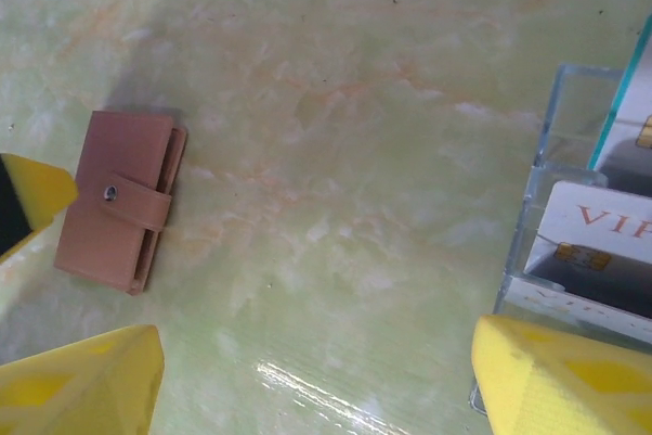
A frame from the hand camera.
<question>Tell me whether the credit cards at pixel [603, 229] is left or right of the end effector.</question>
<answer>Right.</answer>
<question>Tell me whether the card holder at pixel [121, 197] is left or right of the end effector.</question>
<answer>Left.</answer>
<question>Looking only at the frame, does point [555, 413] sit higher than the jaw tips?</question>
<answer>No.</answer>
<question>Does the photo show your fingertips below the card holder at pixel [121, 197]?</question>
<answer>Yes.</answer>
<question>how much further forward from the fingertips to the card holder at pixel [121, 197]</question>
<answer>Around 15.1 centimeters.</answer>
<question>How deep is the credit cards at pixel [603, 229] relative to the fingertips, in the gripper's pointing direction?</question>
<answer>Around 1.2 centimeters.</answer>
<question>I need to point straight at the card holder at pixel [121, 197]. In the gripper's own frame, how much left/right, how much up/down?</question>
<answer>Left 11.2 centimeters, then down 4.4 centimeters.</answer>
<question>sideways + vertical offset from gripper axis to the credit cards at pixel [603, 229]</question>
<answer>Right 6.5 centimeters, then up 2.1 centimeters.</answer>
